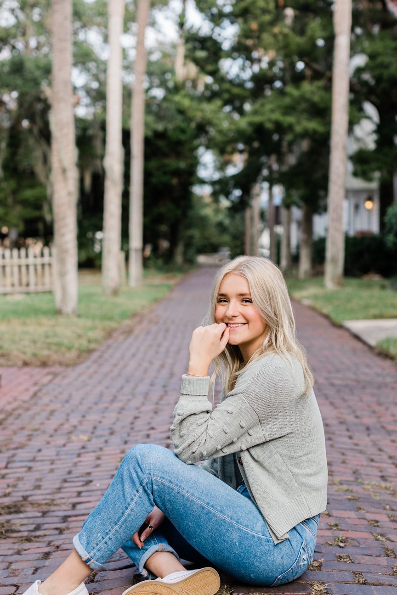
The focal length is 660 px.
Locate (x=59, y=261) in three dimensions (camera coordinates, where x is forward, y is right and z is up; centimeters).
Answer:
(1288, -272, 71)

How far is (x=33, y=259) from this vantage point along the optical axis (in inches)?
741

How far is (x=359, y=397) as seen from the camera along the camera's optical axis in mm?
6897

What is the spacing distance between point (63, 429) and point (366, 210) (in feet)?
104

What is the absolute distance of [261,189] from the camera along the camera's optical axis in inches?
1182

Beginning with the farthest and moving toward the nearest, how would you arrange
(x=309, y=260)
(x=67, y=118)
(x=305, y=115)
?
(x=309, y=260) > (x=305, y=115) > (x=67, y=118)

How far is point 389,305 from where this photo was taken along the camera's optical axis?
46.3ft

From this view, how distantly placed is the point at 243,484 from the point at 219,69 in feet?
71.4

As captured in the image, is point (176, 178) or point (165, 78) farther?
point (176, 178)

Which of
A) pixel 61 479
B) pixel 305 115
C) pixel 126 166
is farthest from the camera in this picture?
pixel 126 166

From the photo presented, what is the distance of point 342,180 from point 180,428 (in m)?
17.0

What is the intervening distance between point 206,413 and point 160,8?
29.3 m

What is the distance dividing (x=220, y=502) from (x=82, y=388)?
16.4 ft

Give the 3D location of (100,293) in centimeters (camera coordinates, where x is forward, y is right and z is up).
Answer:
(1858, -275, 11)

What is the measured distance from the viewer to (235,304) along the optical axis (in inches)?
108

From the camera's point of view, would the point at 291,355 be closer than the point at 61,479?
Yes

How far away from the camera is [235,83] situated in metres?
23.0

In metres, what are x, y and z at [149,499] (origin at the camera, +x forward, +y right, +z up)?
(2.59, -0.19, -0.79)

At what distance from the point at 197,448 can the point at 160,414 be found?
3622 millimetres

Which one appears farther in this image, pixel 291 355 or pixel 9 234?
pixel 9 234

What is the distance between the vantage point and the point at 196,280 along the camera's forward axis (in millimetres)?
27084

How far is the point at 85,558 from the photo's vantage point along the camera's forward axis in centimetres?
259

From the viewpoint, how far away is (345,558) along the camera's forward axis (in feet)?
10.4
